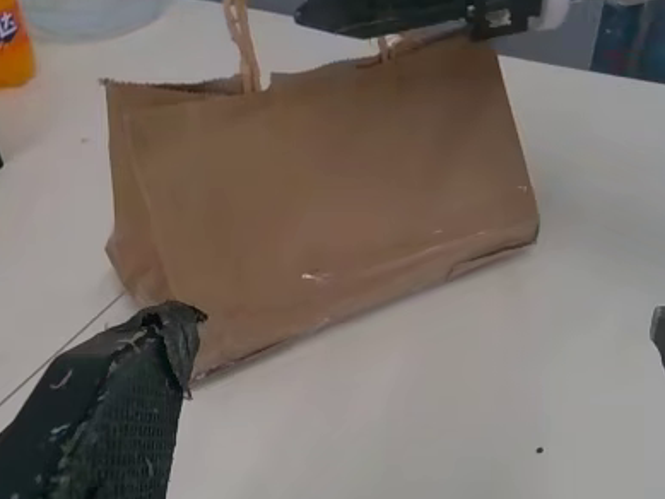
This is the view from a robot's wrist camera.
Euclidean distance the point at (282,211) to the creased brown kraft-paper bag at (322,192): 2.0 centimetres
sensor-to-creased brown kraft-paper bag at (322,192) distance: 30.6 centimetres
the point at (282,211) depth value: 30.0 centimetres
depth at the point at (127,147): 26.7 centimetres
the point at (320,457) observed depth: 28.2 centimetres
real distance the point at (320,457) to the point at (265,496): 2.8 centimetres
